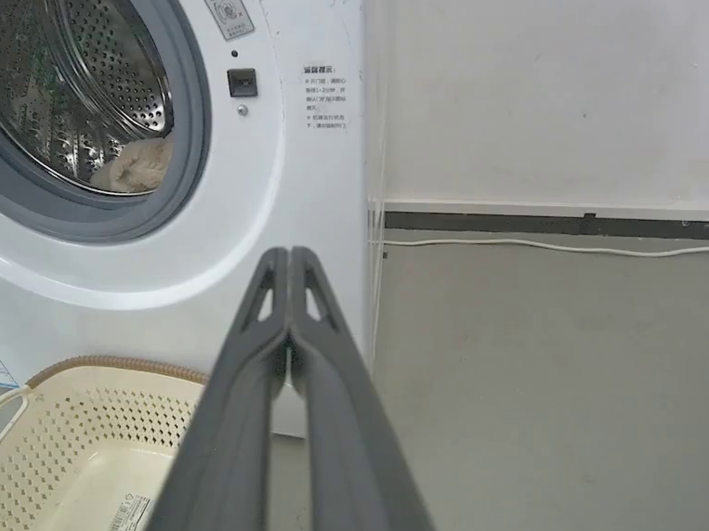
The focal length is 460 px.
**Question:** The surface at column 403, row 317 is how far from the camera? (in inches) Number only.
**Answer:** 32.2

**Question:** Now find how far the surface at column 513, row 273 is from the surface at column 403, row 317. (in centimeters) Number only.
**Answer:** 23.7

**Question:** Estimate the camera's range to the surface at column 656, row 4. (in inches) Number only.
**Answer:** 28.8

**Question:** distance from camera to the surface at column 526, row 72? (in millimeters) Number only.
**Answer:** 808

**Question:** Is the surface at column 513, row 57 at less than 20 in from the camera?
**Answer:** Nope

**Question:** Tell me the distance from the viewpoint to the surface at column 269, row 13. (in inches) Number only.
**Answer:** 11.4

